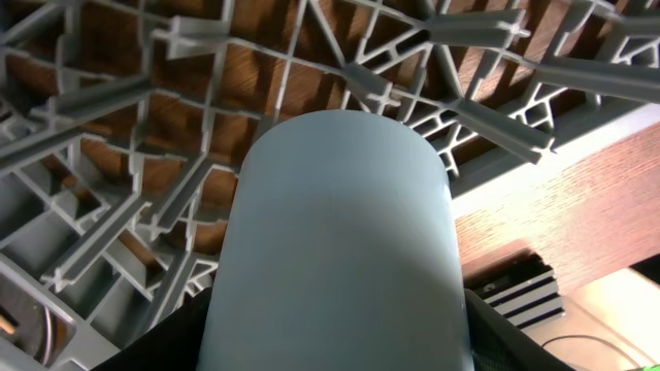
What's the depth to the blue cup at (345, 227), in mm?
Answer: Looks like 71 mm.
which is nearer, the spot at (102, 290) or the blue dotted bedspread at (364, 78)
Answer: I don't see the blue dotted bedspread anywhere in the frame.
